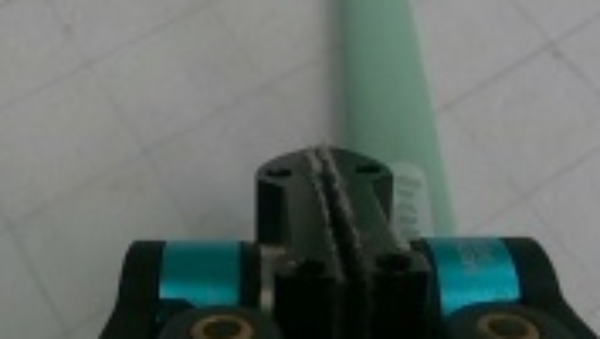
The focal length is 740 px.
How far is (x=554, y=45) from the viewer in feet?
0.44

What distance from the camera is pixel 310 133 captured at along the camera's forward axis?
12.3 centimetres

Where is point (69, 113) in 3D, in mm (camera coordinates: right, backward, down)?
(-39, -121, -9)

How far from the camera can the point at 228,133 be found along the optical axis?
0.12 m

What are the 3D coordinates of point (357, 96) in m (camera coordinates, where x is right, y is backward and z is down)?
(0.009, -0.123, -0.012)

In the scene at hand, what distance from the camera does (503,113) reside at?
0.13 metres

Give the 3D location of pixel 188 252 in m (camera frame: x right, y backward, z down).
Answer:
(-0.012, -0.077, 0.009)

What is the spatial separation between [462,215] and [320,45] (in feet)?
0.12

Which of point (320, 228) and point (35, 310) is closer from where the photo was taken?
point (320, 228)

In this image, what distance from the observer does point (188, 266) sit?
76mm

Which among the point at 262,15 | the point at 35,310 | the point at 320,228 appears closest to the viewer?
the point at 320,228

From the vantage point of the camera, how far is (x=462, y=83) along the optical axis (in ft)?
0.42

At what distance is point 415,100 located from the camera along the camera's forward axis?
0.13 metres

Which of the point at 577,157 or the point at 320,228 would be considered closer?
the point at 320,228

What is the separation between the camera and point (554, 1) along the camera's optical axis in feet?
0.45

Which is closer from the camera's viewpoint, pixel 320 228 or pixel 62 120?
pixel 320 228

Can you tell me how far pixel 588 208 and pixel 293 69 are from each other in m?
0.05

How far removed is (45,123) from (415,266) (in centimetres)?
7.2

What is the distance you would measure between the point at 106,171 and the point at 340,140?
0.126ft

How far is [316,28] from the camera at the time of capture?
132mm

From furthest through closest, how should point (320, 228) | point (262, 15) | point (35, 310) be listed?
point (262, 15)
point (35, 310)
point (320, 228)

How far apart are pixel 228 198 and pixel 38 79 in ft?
0.13
